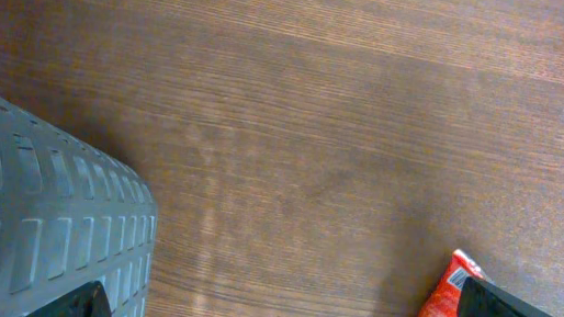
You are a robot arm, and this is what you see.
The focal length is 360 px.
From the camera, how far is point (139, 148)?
It's about 361 mm away.
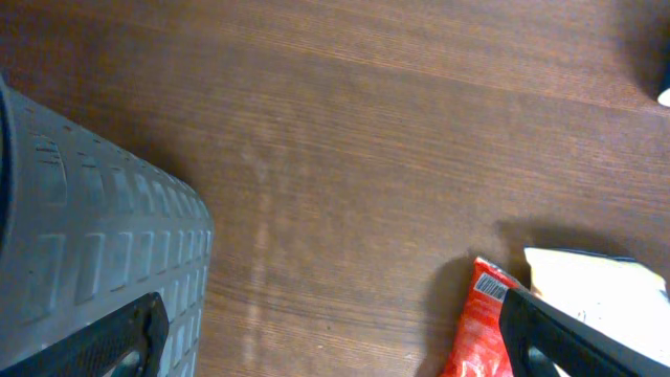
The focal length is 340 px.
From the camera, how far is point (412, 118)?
It's about 360 mm away.
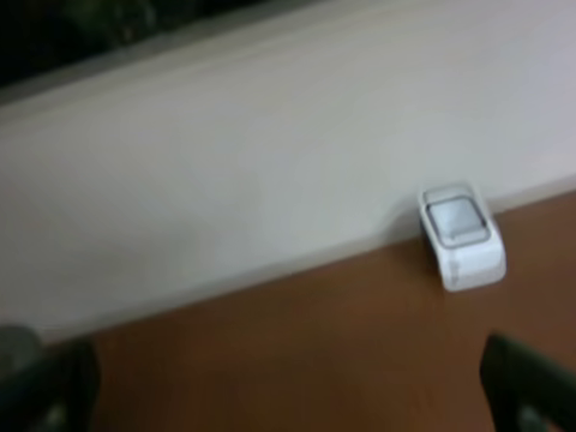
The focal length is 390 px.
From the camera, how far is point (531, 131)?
It's about 593 mm away.
